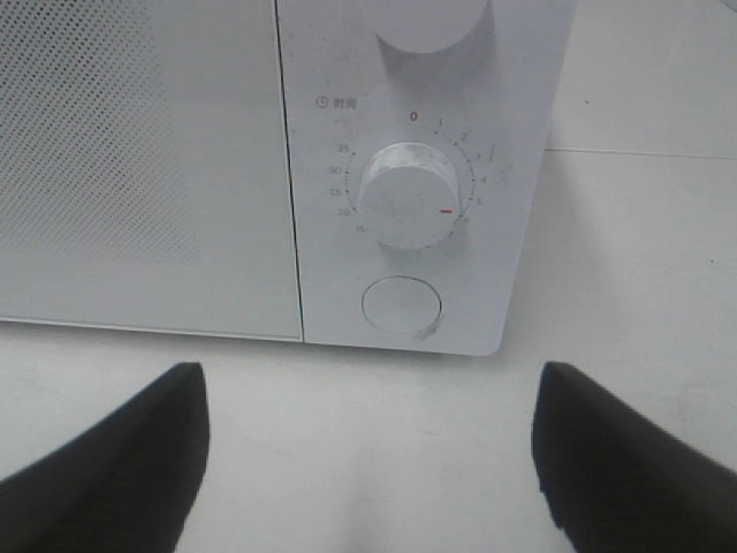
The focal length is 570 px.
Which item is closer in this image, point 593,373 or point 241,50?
point 241,50

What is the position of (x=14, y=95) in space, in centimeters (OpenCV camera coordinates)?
(-13.1, -5.9, 21.5)

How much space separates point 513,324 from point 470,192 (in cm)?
12.0

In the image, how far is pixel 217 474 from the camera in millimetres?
239

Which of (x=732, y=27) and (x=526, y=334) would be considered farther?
(x=732, y=27)

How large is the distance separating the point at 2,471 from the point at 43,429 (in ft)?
0.07

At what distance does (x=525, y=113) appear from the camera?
0.20 m

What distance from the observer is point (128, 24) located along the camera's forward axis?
0.20 meters

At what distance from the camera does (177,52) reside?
199 millimetres

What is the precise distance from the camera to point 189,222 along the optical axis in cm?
24.3

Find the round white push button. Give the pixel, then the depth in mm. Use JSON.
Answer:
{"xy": [401, 307], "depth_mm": 259}

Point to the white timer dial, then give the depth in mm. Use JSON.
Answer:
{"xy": [405, 196], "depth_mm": 204}

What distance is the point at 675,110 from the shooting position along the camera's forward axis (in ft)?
1.81

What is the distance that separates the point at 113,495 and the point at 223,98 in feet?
0.51

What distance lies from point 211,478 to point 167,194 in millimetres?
118

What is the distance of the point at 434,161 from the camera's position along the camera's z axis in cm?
20.3

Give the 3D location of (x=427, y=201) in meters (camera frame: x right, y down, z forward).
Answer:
(0.021, -0.019, 0.205)

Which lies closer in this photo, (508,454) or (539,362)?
(508,454)

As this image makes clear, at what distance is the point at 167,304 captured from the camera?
0.896ft
